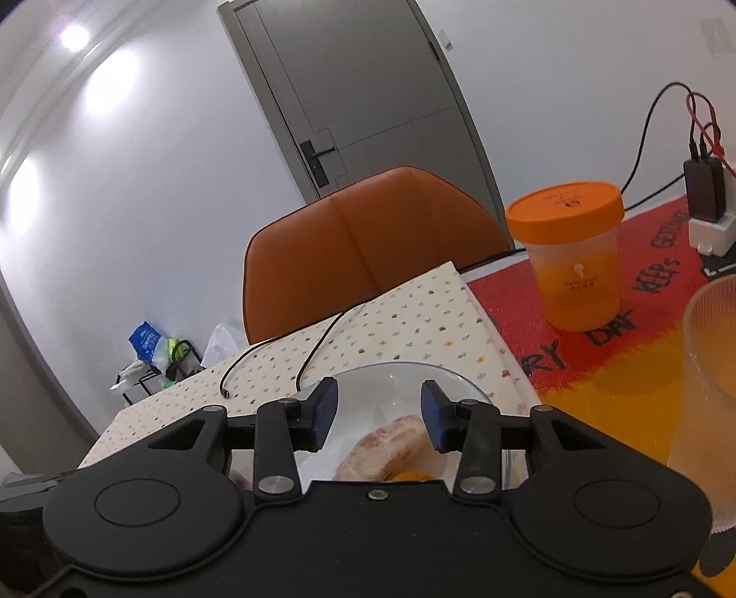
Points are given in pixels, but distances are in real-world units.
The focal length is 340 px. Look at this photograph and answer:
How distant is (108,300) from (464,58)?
2389 millimetres

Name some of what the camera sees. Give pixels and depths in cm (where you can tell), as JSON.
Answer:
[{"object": "white plate", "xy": [410, 375], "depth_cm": 24.6}, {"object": "ribbed glass", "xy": [709, 382]}, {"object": "peeled pomelo segment", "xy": [387, 449], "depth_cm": 19.9}, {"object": "orange-lidded jar", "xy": [572, 257], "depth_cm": 22.3}]

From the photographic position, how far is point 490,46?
0.90 metres

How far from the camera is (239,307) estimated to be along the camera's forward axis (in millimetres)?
1758

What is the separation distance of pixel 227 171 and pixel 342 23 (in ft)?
3.05

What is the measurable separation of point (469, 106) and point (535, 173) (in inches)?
21.05

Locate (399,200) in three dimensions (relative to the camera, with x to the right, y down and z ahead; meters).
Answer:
(0.039, -0.191, 0.613)

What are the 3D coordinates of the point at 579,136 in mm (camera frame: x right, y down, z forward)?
(552, -460, 741)

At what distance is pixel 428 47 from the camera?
1.28 m

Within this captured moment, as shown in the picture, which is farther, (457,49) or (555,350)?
(457,49)

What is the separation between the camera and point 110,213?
4.939ft

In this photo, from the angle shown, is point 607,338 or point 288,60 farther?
point 288,60

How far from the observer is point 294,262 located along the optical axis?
1.920 ft

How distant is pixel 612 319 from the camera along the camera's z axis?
0.806 ft

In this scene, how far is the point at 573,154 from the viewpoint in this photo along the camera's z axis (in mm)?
818

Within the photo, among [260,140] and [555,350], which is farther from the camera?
[260,140]

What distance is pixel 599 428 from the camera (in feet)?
0.56

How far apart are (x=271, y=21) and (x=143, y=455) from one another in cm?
187.3
